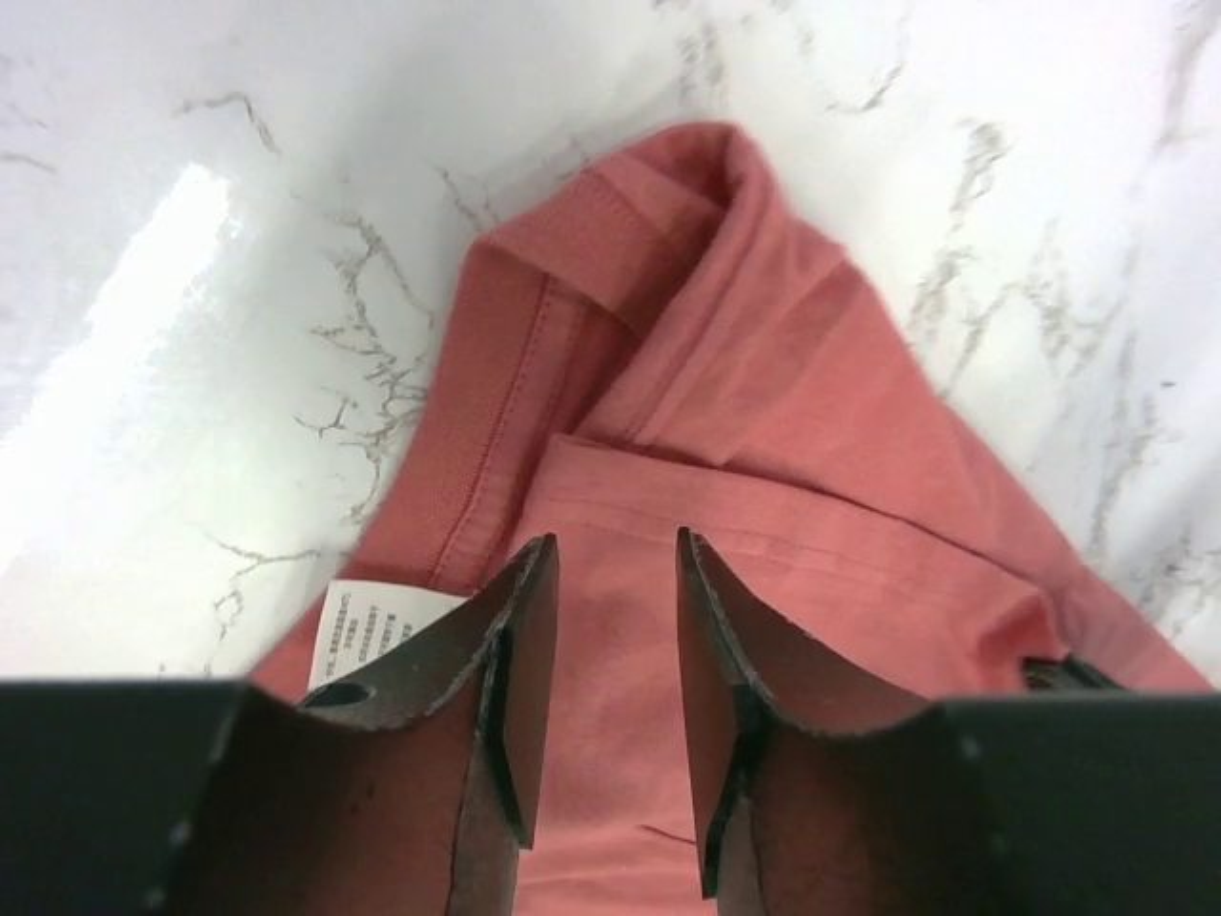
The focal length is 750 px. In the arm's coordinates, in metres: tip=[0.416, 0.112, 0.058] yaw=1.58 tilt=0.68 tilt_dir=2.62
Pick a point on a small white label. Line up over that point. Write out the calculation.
Small white label: at (371, 619)
Spot straight below the gripper: (570, 510)
Offset right in the picture ~ -0.046 m
Offset up in the picture ~ -0.022 m
Picture right, in the arm's axes = (cos(yaw), sin(yaw)) = (cos(1.58), sin(1.58)) = (-0.009, 1.000)
Picture up, in the arm's axes = (-sin(yaw), cos(yaw)) = (-1.000, -0.009)
Move = offset right * picture right + offset up * picture up = -0.046 * (-0.009, 1.000) + (-0.022) * (-1.000, -0.009) = (0.022, -0.046) m
Target = tip + move = (0.416, 0.112) + (0.022, -0.046) = (0.438, 0.066) m
Distance to move = sqrt(0.022**2 + (-0.046)**2) = 0.051 m
Lined up to begin with (within 0.02 m)? 0.051 >= 0.02, so no
